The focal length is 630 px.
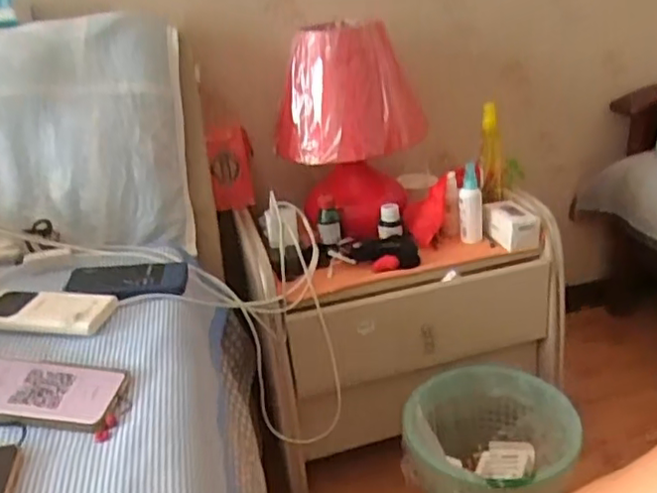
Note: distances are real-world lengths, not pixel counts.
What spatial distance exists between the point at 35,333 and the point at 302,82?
1.737 feet

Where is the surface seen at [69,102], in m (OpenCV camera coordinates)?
(-0.365, -0.204, 0.894)

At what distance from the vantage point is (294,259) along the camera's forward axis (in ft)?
3.244

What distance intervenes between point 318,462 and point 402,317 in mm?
300

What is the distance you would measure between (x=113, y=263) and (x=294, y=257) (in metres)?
0.272

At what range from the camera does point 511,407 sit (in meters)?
1.019

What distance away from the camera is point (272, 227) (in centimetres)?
103.7

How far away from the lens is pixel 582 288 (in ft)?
5.030

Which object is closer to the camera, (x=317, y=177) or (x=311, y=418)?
(x=311, y=418)

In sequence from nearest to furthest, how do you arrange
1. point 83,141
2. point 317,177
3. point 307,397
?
point 83,141 → point 307,397 → point 317,177

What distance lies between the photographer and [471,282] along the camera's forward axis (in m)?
1.000

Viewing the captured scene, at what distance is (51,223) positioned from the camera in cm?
90.0

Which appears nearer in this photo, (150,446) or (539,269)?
(150,446)

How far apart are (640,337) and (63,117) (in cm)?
136.6

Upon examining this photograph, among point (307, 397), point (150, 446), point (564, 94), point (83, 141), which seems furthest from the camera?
point (564, 94)

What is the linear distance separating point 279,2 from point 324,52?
0.335ft

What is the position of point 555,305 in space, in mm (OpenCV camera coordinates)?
(387, 100, 1057)

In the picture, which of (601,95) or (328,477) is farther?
(601,95)

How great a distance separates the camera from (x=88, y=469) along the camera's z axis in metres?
0.538

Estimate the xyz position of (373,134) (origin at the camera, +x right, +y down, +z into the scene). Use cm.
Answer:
(7.3, -18.1, 100.1)

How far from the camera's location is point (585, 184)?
55.69 inches

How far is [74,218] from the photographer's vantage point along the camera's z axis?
0.933 metres
